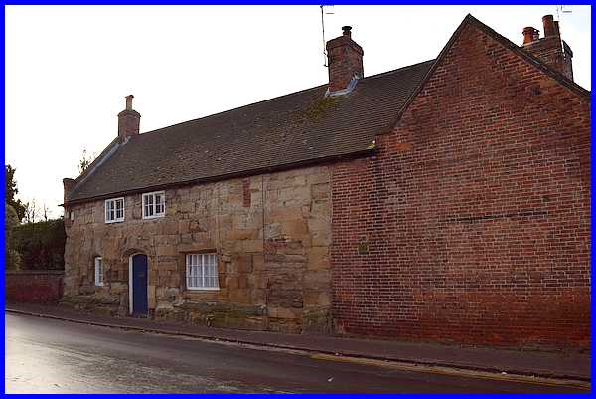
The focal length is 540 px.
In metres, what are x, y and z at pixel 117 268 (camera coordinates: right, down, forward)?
(-6.82, 2.59, 20.34)

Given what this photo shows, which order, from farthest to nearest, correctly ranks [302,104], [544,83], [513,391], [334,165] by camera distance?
[302,104] → [334,165] → [544,83] → [513,391]

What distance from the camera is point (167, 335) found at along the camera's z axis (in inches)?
601

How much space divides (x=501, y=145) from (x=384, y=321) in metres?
5.02

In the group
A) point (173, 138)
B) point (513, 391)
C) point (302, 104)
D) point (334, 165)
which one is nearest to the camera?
point (513, 391)

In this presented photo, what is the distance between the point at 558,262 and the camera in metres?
11.3

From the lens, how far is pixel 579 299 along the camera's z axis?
10992 mm

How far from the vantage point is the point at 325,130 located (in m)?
16.5

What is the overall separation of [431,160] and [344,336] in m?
4.99

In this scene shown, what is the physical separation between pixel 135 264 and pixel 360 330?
32.7 ft

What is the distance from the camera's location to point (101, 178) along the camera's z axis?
2347 cm

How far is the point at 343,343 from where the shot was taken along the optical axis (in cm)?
1284

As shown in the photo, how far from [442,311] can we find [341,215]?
11.7ft

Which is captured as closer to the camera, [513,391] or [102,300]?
[513,391]

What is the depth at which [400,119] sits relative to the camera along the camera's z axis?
13.6 metres

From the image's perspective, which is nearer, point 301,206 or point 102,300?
point 301,206

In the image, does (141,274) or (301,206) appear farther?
(141,274)

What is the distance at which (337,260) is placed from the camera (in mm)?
14211

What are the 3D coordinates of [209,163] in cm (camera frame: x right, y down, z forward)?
(-306, -123, 1852)

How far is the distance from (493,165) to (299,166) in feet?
17.5

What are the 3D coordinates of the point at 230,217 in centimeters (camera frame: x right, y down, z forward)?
(-208, 56, 1670)

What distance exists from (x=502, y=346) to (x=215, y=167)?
34.2 feet

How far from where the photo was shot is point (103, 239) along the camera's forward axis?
21.1 meters
